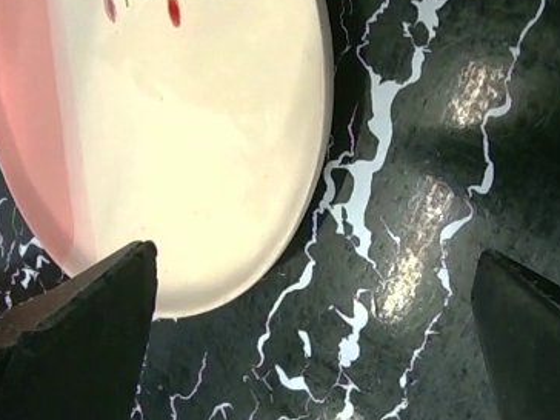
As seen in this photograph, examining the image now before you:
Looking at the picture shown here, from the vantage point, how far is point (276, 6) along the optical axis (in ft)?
0.650

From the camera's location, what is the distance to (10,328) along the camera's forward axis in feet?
0.316

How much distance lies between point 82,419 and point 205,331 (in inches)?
6.65

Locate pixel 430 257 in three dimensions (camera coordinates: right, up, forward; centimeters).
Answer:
(4.9, -1.6, 19.7)

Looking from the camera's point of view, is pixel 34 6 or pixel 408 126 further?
pixel 34 6

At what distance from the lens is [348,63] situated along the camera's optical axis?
7.75 inches

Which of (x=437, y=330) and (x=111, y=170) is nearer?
(x=437, y=330)

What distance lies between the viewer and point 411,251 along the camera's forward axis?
200 mm

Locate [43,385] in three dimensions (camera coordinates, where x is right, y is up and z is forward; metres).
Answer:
(-0.035, -0.026, 0.092)

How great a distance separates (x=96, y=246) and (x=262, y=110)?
124 millimetres

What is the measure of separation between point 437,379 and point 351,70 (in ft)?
0.359

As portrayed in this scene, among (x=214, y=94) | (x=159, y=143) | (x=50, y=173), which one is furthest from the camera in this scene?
(x=50, y=173)

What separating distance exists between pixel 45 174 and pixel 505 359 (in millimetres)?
248

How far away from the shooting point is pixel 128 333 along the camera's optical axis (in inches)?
5.09

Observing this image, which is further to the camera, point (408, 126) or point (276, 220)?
point (276, 220)

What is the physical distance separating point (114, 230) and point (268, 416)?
0.352 feet

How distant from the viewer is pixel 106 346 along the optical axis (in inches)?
4.56

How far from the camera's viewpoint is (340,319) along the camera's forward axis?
22.6 cm

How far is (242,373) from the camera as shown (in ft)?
0.872

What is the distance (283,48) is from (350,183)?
51 millimetres

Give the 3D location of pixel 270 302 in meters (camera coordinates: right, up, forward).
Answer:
(-0.004, -0.037, 0.245)

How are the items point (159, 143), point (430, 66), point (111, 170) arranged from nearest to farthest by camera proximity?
point (430, 66) → point (159, 143) → point (111, 170)

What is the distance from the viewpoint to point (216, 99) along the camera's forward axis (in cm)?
22.4
